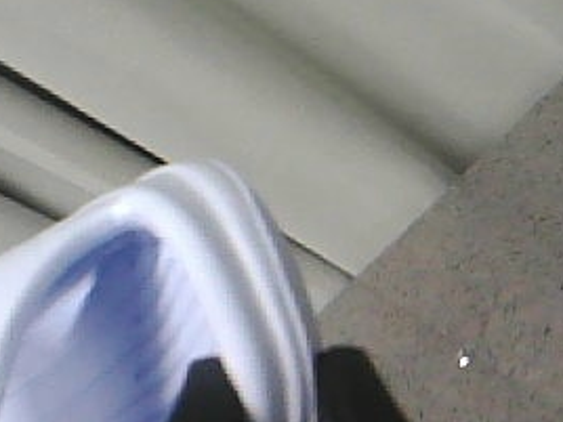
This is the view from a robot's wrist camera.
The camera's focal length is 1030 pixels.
the spot at (528, 150) depth estimate (mm) = 557
the spot at (76, 402) depth estimate (mm) = 158
the spot at (362, 406) depth estimate (mm) = 99
the spot at (267, 183) depth estimate (mm) = 614
the spot at (456, 236) depth estimate (mm) = 570
the spot at (185, 284) depth estimate (mm) = 145
